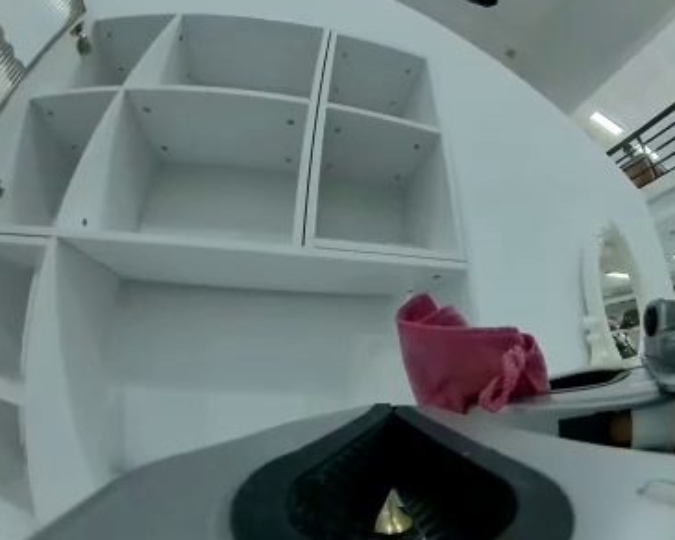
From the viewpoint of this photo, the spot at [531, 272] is 77.5 cm away.
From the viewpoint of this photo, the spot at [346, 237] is 68.2 cm away.
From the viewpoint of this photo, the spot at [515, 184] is 88.4 cm away.
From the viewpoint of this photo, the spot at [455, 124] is 91.1 cm away.
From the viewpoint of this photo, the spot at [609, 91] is 304.7 cm away.
